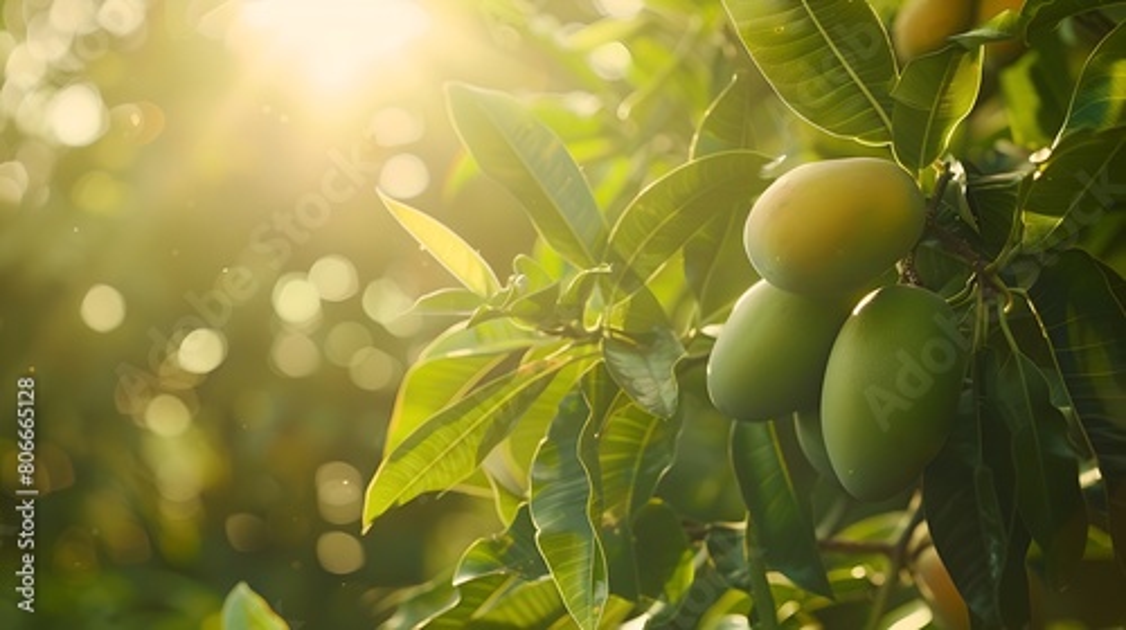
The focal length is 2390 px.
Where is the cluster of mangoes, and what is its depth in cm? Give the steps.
Position in the image: (843, 329)
Endpoints: (816, 163), (870, 496)
Span in the image = sqrt((870 - 816)^2 + (496 - 163)^2) = 337 px
Real span: about 17.0 cm
Distance = focal length * real span / span in the image = 2390 * 17.0 / 337 = 120.6 cm
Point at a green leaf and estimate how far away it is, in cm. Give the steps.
Position in the image: (1041, 460)
Endpoints: (1012, 352), (1070, 568)
Span in the image = sqrt((1070 - 1012)^2 + (568 - 352)^2) = 224 px
Real span: about 11.8 cm
Distance = focal length * real span / span in the image = 2390 * 11.8 / 224 = 125.9 cm
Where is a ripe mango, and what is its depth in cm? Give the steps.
Position in the image: (892, 390)
Endpoints: (863, 498), (917, 289)
Span in the image = sqrt((917 - 863)^2 + (498 - 289)^2) = 216 px
Real span: about 10.8 cm
Distance = focal length * real span / span in the image = 2390 * 10.8 / 216 = 119.5 cm
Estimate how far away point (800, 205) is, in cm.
120.6
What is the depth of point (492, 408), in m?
1.358
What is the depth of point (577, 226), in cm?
134.8
